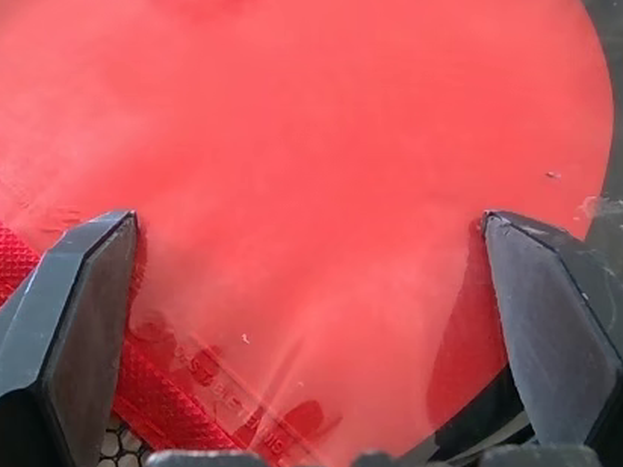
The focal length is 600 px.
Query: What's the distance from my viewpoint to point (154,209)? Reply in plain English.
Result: Roughly 13.2 cm from the viewpoint.
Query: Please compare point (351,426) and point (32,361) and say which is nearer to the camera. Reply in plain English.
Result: Point (32,361) is nearer.
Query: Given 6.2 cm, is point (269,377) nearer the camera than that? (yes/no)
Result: no
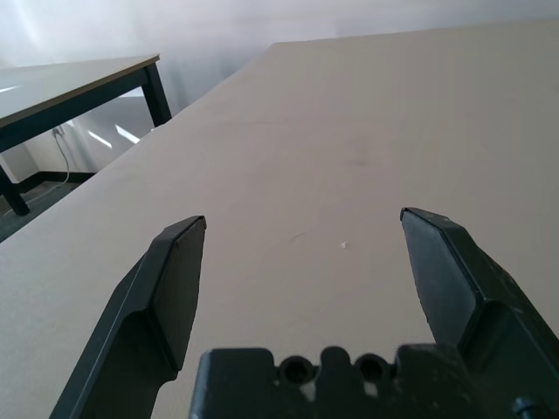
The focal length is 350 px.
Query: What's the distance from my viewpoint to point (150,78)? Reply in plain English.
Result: Roughly 114.2 cm from the viewpoint.
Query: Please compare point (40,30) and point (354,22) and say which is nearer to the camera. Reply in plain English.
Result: Point (354,22) is nearer.
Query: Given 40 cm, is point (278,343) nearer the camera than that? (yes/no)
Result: yes
